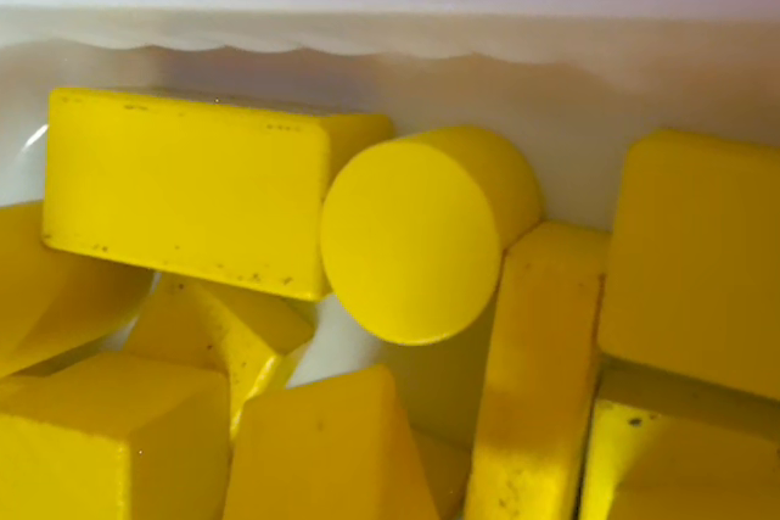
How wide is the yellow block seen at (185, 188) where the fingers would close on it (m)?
About 0.028 metres.
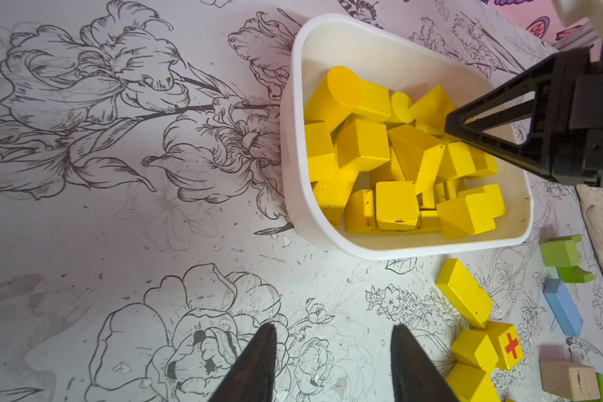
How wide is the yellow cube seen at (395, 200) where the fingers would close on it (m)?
About 0.031 metres.
